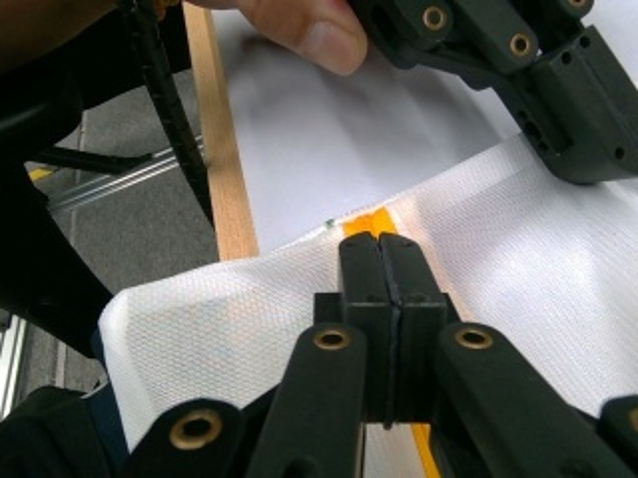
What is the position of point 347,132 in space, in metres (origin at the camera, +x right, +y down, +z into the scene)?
(0.011, -0.040, 0.163)

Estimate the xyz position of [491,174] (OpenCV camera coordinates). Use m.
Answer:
(0.053, -0.020, 0.131)

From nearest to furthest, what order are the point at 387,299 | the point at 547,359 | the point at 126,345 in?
the point at 387,299 < the point at 547,359 < the point at 126,345

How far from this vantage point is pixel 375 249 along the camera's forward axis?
0.09 metres

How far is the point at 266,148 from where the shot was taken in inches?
6.70

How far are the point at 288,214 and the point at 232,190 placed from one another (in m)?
0.03

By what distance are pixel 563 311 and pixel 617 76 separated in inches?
2.34

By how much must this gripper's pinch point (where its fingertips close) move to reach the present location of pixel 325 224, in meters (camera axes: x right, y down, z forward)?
(-0.012, -0.011, 0.019)

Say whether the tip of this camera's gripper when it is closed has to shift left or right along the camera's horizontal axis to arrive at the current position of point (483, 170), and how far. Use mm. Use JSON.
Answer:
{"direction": "right", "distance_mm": 37}

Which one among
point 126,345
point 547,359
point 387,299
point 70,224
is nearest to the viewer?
point 387,299

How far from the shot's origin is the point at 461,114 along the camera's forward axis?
15.2cm

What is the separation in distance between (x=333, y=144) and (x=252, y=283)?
0.216 feet

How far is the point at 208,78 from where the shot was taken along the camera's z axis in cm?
21.4

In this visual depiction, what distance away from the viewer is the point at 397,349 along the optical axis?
74mm

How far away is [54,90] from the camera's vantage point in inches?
8.66

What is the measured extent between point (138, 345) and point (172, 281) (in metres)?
0.02

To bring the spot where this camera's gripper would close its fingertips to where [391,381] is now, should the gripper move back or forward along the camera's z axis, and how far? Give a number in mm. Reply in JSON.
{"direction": "back", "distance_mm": 36}

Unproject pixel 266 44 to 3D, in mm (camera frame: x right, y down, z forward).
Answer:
(-24, -91, 203)

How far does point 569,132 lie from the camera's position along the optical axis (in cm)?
10.9

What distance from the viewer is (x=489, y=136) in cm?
14.4

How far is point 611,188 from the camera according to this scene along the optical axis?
11.8 cm

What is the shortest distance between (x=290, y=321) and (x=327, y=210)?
5.1 centimetres

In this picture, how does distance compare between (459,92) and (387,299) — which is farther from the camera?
(459,92)

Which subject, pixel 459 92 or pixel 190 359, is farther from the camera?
pixel 459 92

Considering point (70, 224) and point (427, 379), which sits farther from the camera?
point (70, 224)

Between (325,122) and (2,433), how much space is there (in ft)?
0.75

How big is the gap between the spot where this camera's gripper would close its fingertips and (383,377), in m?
0.04
